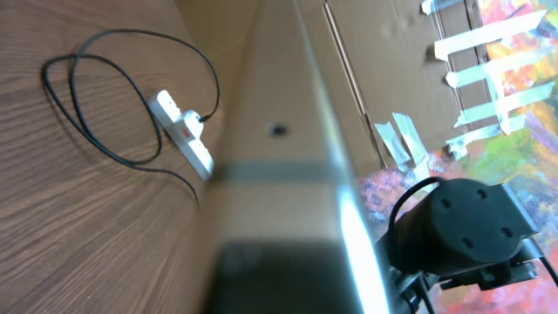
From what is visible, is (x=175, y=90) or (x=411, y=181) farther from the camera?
(x=411, y=181)

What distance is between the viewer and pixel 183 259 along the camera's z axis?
1.496 ft

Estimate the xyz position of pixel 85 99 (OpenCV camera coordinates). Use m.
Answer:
(-0.266, -0.079, 0.385)

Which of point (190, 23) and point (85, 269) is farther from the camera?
point (190, 23)

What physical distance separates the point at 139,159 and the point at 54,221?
176 millimetres

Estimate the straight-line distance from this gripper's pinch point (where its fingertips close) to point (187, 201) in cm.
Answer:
47.4

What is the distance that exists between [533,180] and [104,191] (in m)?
1.362

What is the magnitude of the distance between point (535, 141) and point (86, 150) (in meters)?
1.334

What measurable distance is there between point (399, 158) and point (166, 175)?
0.848 m

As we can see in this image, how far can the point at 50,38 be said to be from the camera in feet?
1.200

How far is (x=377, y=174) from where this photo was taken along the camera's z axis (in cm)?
107.7

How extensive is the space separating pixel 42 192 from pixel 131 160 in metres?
0.146

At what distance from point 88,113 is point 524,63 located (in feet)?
4.034

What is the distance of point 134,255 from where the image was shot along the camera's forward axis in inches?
14.30

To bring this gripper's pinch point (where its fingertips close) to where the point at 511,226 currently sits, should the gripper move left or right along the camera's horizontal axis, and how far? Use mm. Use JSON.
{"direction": "right", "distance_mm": 149}

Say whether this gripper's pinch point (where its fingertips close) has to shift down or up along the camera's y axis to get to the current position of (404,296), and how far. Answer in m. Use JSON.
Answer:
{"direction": "down", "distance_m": 0.078}

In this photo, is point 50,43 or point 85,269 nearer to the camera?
point 85,269

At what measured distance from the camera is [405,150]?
3.412ft

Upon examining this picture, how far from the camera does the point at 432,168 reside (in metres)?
1.061

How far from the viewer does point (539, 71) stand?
0.936 meters

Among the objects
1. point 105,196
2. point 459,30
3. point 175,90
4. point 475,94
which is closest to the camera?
point 105,196

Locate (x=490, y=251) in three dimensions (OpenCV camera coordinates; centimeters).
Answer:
(12.9, 5.8, 17.1)

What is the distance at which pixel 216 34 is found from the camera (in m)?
0.949

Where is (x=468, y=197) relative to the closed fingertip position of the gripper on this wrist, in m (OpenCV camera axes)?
(0.129, -0.007, 0.095)

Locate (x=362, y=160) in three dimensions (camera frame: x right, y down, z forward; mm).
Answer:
(308, 12, 1060)

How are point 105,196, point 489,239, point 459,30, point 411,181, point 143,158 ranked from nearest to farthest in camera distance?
point 489,239 → point 105,196 → point 143,158 → point 459,30 → point 411,181

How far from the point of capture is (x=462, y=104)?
0.977 meters
